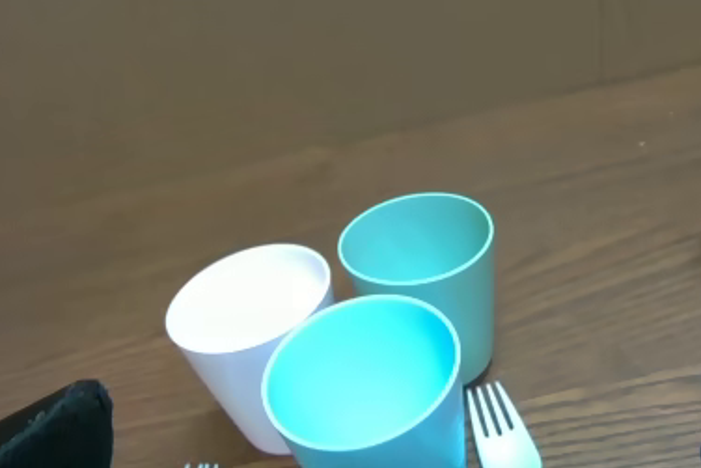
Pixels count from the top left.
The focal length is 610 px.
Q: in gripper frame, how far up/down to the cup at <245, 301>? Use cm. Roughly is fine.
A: down by 11 centimetres
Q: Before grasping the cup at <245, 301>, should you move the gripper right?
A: no
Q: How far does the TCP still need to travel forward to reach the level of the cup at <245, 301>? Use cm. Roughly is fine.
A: 18 centimetres
